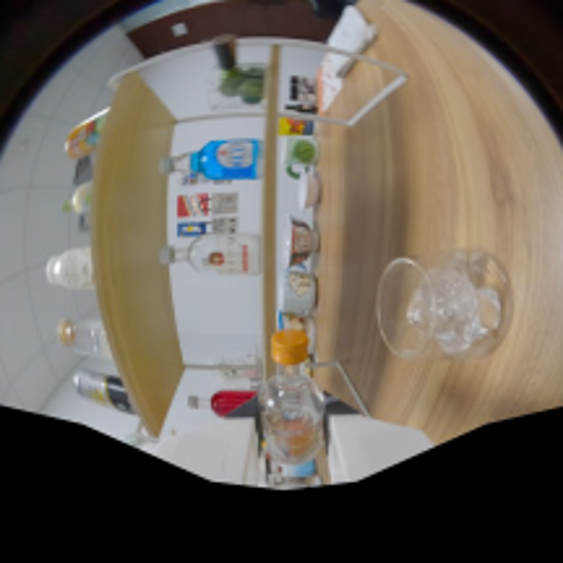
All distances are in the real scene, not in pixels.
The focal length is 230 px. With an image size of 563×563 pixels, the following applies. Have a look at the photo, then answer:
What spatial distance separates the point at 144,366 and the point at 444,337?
1.047ft

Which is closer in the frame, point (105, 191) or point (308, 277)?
point (105, 191)

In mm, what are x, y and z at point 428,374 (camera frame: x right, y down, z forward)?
(147, 92, 178)

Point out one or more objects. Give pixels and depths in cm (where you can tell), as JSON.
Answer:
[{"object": "wooden shelf", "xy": [129, 254], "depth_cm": 22.6}, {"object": "red-labelled clear bottle", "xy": [217, 256]}, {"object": "orange cap", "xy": [290, 345]}, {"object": "blue-labelled bottle", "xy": [225, 157], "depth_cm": 16.9}, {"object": "stemless glass", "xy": [441, 306]}, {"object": "wooden counter", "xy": [449, 162], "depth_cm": 13.8}]

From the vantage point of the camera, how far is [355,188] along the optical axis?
0.355 m

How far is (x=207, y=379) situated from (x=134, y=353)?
56.76 inches

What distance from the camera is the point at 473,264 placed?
106mm

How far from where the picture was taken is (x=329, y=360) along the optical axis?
1.656ft

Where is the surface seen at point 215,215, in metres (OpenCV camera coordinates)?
(-0.587, -0.589, 1.897)

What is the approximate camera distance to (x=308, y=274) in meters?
0.642

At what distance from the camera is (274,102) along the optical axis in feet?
0.480

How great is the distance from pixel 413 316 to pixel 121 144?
0.331 meters

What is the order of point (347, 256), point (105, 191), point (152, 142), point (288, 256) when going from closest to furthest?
point (105, 191) → point (152, 142) → point (347, 256) → point (288, 256)

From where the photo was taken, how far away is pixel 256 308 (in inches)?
84.31

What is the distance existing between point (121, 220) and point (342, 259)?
38.1 cm

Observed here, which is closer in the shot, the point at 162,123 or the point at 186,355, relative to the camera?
the point at 162,123

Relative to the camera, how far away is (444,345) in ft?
0.336

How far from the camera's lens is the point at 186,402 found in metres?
1.211
